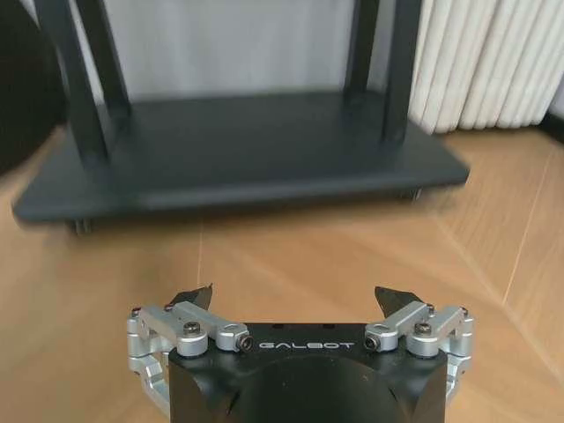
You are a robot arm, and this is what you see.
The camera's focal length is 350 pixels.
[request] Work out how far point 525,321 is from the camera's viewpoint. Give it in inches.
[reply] 17.1
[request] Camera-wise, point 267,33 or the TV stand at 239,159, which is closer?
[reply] TV stand at 239,159
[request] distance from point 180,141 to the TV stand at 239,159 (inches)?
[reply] 5.0
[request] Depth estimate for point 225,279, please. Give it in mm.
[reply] 483
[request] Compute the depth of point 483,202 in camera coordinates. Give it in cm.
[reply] 63.3
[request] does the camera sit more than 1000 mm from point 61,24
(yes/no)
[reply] no
